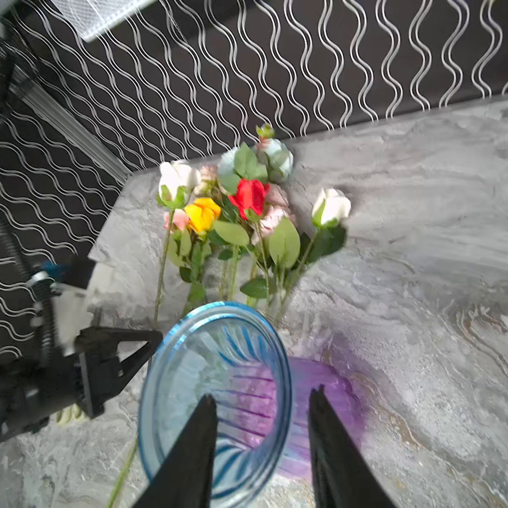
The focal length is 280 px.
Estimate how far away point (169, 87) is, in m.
0.59
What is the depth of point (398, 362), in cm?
31.4
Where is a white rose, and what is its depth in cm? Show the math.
Pixel: (331, 207)
Endpoints: (313, 208), (350, 206)
Size in the image = sqrt((350 - 313)^2 + (208 - 206)^2) = 37 px
Physical size ≈ 5.3 cm
Depth = focal length * physical size / size in the image = 280 * 5.3 / 37 = 40.1 cm
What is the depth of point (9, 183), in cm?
63.3
